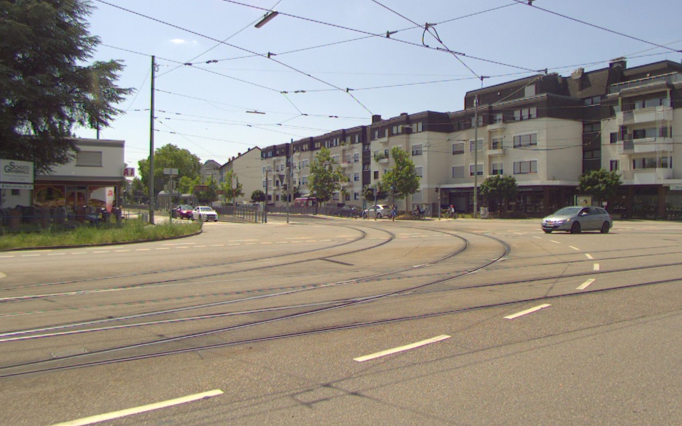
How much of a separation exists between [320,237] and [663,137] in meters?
42.0

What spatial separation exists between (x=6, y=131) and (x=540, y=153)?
47383mm

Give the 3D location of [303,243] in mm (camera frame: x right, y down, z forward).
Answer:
(-1359, 1020, 17851)

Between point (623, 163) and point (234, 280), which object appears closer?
point (234, 280)

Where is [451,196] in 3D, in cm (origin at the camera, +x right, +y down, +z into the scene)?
(1373, -200, 6383)

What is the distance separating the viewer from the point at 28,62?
91.3 ft

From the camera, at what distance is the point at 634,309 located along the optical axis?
735cm

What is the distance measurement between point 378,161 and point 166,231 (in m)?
48.3

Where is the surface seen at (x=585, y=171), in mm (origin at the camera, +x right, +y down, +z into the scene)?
(23387, -3820, 49326)

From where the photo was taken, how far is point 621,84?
5081 centimetres

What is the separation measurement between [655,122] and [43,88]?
51.8 metres

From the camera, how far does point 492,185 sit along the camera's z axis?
169ft

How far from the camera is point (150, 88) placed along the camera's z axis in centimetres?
3502

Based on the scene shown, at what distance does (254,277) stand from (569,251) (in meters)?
10.4

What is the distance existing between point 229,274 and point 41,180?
138ft

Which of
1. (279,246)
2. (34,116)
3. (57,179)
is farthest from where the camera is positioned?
(57,179)

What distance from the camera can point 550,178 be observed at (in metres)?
51.3

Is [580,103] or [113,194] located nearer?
[113,194]

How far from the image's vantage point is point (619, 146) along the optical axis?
5071cm

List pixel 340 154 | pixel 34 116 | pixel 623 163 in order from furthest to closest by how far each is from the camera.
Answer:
pixel 340 154 → pixel 623 163 → pixel 34 116

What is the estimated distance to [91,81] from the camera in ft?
96.2

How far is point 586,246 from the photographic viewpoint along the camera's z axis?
17525mm

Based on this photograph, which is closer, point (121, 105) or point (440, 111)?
point (121, 105)
